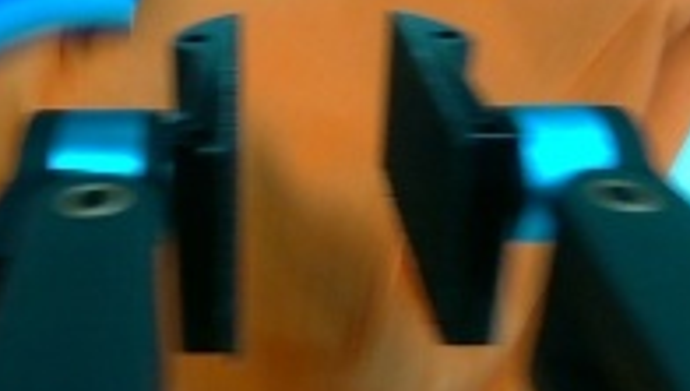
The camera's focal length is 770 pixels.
### I'd like the distance from the camera to pixel [325, 272]. Report lengths in centimetres.
15.9cm

### Depth reading at pixel [93, 54] (centimetres)?
18.8cm

### Which one is more in the foreground, pixel [205, 269] or pixel [628, 65]?
Pixel [205, 269]

### how far apart pixel [635, 1] and pixel [205, 269]
Report lengths in centimetres.
14.5cm

### Distance of pixel [93, 54] relative to pixel [522, 121] (centimetres)?
13.3cm

